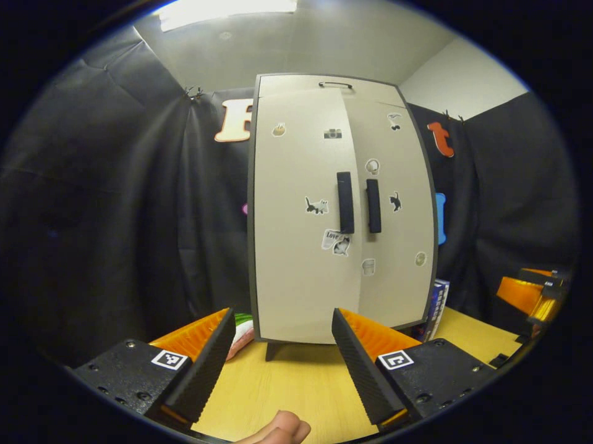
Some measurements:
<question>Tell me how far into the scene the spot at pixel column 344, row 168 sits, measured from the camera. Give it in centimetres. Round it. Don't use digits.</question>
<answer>forty-six centimetres</answer>
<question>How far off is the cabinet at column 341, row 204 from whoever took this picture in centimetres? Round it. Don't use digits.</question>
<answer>forty-four centimetres</answer>
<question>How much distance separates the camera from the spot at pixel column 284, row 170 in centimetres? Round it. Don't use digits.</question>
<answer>forty-eight centimetres</answer>
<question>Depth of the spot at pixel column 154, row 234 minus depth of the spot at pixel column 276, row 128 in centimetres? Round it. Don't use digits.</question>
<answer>nine centimetres</answer>
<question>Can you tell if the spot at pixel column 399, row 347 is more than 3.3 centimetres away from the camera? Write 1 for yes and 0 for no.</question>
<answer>1</answer>
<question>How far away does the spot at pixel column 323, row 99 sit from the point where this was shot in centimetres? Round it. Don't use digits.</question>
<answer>forty-eight centimetres</answer>
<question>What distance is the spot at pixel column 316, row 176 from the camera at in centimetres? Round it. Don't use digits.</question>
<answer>forty-eight centimetres</answer>
